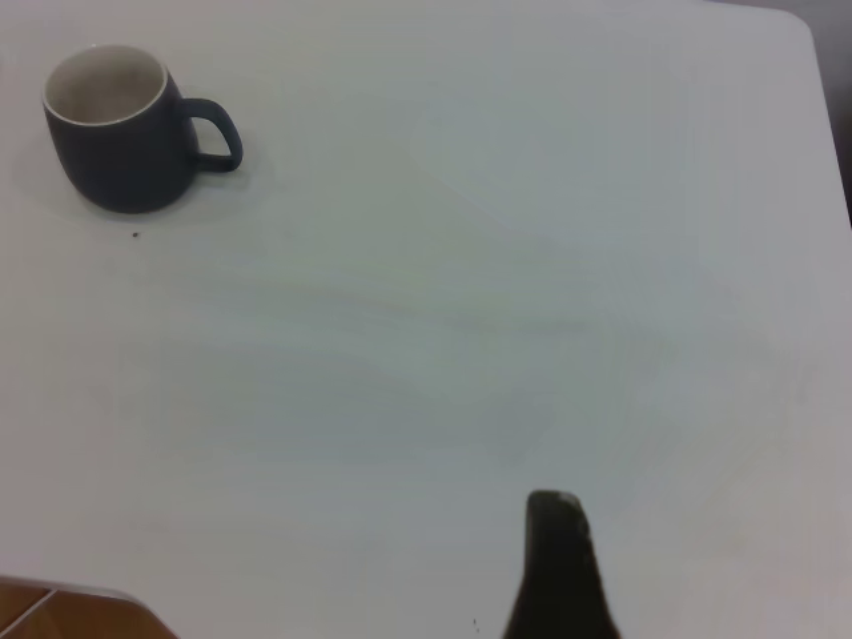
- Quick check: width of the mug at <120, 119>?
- 9.4cm
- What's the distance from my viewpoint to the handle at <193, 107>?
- 54.5cm
